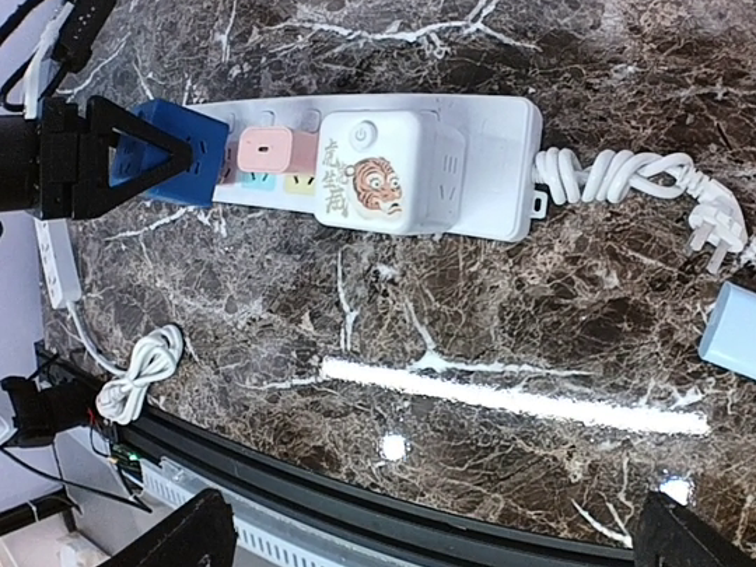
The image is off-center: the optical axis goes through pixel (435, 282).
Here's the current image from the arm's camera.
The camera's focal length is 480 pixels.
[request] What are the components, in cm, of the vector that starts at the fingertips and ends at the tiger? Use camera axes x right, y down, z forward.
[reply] (-2.7, -9.8, 11.8)
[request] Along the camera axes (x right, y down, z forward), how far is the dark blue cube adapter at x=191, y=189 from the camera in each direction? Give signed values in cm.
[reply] (-16.0, -6.1, 28.4)
